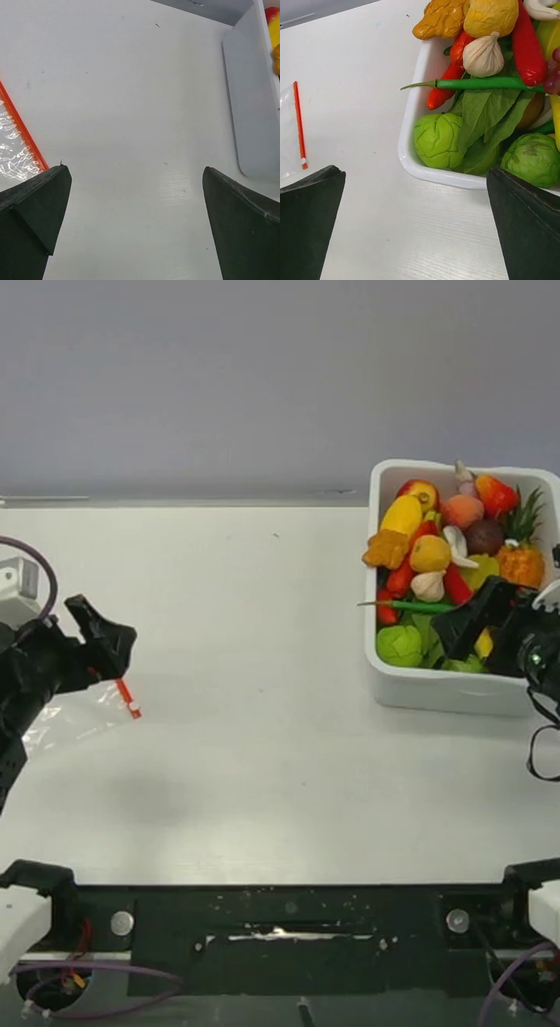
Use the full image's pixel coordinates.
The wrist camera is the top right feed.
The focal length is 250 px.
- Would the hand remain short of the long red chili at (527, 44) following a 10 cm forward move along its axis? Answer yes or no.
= yes
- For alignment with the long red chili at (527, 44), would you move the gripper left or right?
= right
